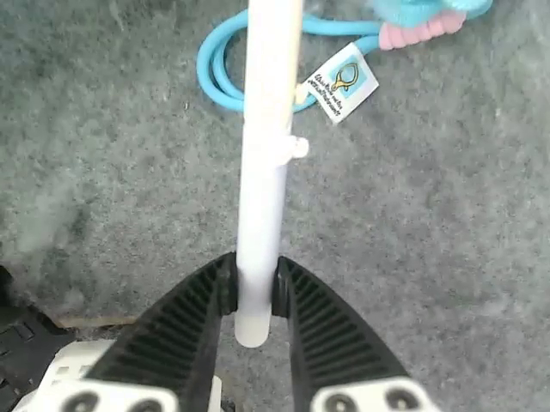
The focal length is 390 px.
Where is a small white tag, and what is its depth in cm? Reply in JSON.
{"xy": [345, 81], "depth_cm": 19.0}
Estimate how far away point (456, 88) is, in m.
0.20
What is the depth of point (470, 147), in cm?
20.8
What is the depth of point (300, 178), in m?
0.20
